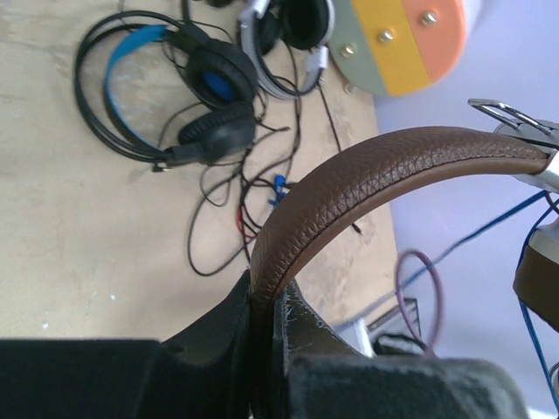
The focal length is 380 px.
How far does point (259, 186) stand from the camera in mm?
607

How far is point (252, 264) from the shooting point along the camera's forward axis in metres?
0.112

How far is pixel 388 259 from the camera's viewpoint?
849 mm

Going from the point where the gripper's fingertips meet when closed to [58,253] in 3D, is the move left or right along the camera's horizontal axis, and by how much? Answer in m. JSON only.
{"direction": "left", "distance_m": 0.238}

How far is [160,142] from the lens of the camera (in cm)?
49.5

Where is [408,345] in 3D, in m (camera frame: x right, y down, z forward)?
(0.300, 0.316, 0.856)

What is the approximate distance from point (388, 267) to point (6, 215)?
2.330 feet

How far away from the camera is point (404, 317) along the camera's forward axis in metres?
0.866

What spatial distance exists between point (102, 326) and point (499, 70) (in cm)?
78.0

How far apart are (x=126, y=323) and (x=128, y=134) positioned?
22.4cm

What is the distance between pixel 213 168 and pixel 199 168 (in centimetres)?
2.3

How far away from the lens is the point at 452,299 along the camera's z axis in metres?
0.827

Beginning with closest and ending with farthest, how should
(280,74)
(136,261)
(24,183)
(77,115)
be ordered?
(24,183), (77,115), (136,261), (280,74)

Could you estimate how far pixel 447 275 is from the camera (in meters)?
0.826

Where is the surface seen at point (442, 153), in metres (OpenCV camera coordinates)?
(0.043, -0.015, 0.098)

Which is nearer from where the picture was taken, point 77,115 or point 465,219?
point 77,115

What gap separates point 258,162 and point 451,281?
527mm

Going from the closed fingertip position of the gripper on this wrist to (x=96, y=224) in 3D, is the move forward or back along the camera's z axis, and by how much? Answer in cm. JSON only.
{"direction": "forward", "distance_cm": 29.3}

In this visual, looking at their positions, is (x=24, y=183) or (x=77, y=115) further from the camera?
(x=77, y=115)

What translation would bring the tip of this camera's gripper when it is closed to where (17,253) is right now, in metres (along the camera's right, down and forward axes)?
(-0.265, 0.019, 0.242)

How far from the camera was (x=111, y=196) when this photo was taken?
45.4 centimetres

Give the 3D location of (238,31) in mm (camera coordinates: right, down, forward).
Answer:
(-64, -274, 582)

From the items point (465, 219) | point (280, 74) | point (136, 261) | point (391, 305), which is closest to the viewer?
point (136, 261)

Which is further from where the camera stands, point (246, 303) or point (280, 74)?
point (280, 74)

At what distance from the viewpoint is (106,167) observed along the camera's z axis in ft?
1.485

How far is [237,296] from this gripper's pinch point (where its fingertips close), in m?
0.040

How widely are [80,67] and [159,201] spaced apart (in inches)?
6.98
